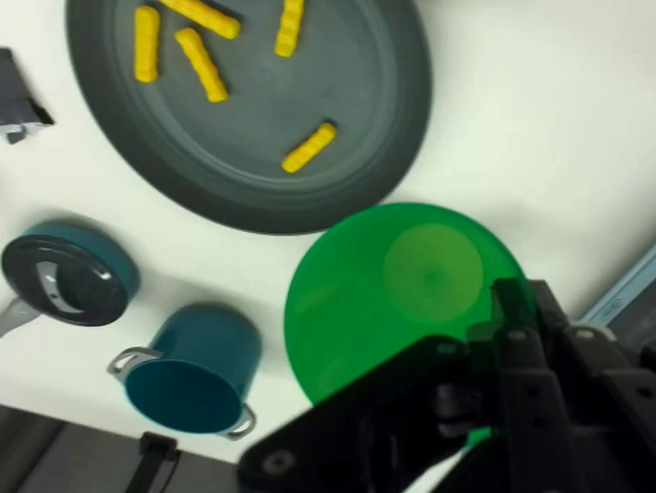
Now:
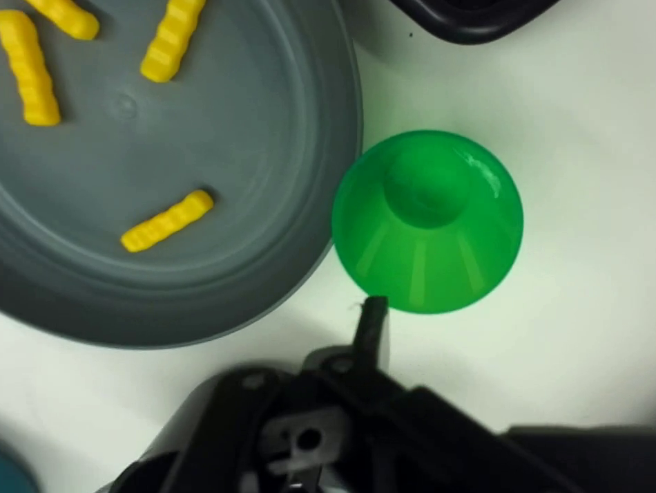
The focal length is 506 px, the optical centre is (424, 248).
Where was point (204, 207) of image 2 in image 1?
[331, 134]
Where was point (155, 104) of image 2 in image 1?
[285, 70]
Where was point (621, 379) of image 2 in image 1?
[636, 202]
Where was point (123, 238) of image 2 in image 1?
[283, 164]
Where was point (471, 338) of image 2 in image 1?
[524, 191]
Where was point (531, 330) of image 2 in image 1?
[566, 178]
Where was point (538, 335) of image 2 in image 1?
[572, 181]
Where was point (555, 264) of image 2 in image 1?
[578, 129]
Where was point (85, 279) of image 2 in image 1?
[265, 195]
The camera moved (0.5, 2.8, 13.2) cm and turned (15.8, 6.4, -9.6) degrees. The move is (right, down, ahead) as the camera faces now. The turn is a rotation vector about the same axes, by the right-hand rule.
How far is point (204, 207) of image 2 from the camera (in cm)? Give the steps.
In image 1: (331, 134)
Lens distortion: small
Without the rotation = (331, 134) rotated by (-15.8, -6.4, 9.6) degrees = (283, 255)
Disparity in x = 283 - 204 = 79 px
Pixels from centre = 283 - 424 = -141 px
Depth = (focal length × move right - pixels from centre × move ahead) / disparity = (506 × 0.5 - (-141) × 13.2) / 79 = (253 - (-1861.2)) / 79 = 2114.2 / 79 = 26.8 cm
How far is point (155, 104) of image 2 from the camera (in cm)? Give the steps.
In image 1: (285, 70)
Lens distortion: small
Without the rotation = (285, 70) rotated by (-15.8, -6.4, 9.6) degrees = (253, 188)
Disparity in x = 253 - 155 = 98 px
Pixels from centre = 253 - 424 = -171 px
Depth = (focal length × move right - pixels from centre × move ahead) / disparity = (506 × 0.5 - (-171) × 13.2) / 98 = (253 - (-2257.2)) / 98 = 2510.2 / 98 = 25.6 cm
